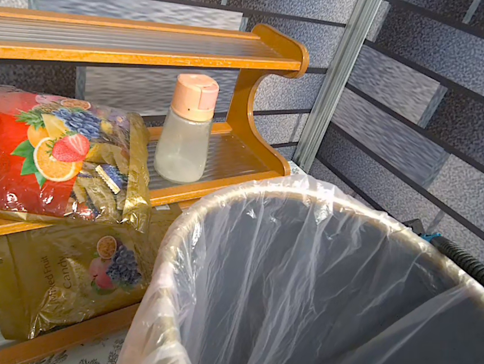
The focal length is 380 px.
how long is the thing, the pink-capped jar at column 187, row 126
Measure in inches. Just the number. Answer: 4.7
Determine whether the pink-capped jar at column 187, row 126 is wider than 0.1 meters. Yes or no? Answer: no
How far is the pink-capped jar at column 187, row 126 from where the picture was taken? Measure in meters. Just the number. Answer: 0.425
